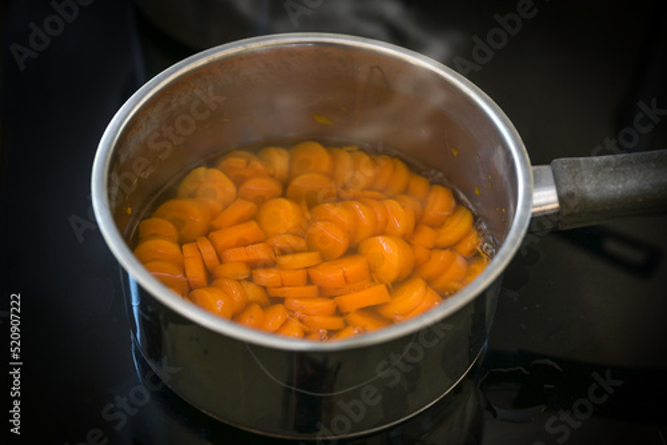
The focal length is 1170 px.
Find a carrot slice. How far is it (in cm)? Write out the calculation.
Position in the image: (186, 217)
Edges: (160, 205), (207, 227)
Apparent size = √((207 - 160)² + (227 - 205)²) = 52 px
Real size ≈ 2.1 cm
Distance = focal length × real size / apparent size = 1170 × 2.1 / 52 = 47.2 cm
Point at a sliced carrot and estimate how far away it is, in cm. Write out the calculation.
Position in the image: (340, 272)
Edges: (308, 276), (367, 267)
Apparent size = √((367 - 308)² + (276 - 267)²) = 60 px
Real size ≈ 2.4 cm
Distance = focal length × real size / apparent size = 1170 × 2.4 / 60 = 46.8 cm
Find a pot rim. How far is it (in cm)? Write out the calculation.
Position in the image: (271, 337)
Edges: (91, 181), (531, 197)
Apparent size = √((531 - 91)² + (197 - 181)²) = 440 px
Real size ≈ 15.4 cm
Distance = focal length × real size / apparent size = 1170 × 15.4 / 440 = 41.0 cm
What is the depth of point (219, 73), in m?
0.480
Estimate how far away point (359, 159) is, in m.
0.518
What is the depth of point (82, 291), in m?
0.472
